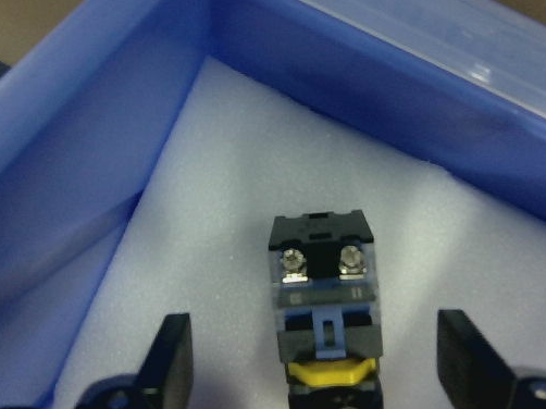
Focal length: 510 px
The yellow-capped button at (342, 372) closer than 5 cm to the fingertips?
Yes
